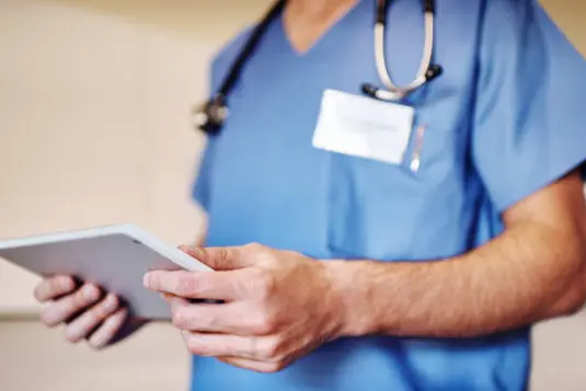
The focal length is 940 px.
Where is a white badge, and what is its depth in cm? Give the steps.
Pixel: (364, 127)
Edge pixels: (318, 118), (410, 136)
Apparent size = sqrt((410 - 318)^2 + (136 - 118)^2) = 94 px
Actual size ≈ 8.7 cm
Depth = focal length * actual size / apparent size = 940 * 8.7 / 94 = 87.0 cm
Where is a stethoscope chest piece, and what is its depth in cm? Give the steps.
Pixel: (211, 115)
Edge pixels: (202, 129), (223, 96)
Apparent size = sqrt((223 - 202)^2 + (129 - 96)^2) = 39 px
Actual size ≈ 4.1 cm
Depth = focal length * actual size / apparent size = 940 * 4.1 / 39 = 98.8 cm
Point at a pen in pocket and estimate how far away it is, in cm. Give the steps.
Pixel: (417, 148)
Edge pixels: (413, 171), (422, 125)
Apparent size = sqrt((422 - 413)^2 + (171 - 125)^2) = 47 px
Actual size ≈ 4.2 cm
Depth = focal length * actual size / apparent size = 940 * 4.2 / 47 = 84.0 cm
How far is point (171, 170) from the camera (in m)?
1.022
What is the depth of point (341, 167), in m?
0.875
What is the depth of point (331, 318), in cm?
75.0
